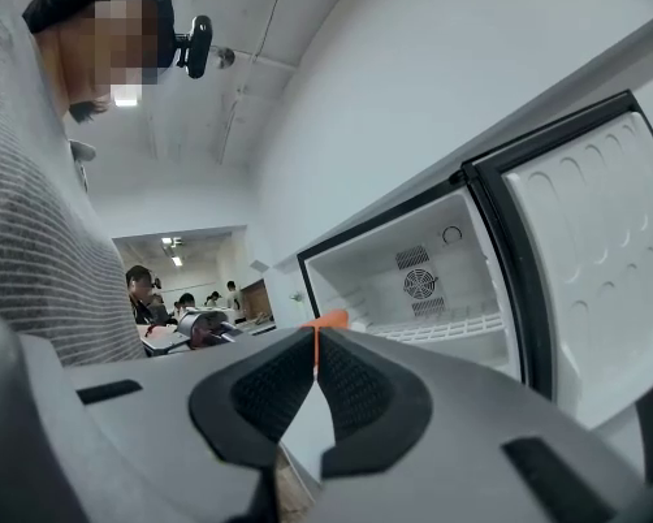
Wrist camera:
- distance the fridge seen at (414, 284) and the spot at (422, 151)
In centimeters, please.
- 78.0 cm
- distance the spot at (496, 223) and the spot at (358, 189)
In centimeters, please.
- 119.3 cm
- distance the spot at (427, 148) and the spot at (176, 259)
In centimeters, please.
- 515.2 cm
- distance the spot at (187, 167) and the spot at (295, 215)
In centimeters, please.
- 197.1 cm
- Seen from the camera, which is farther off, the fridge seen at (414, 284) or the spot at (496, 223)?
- the fridge seen at (414, 284)
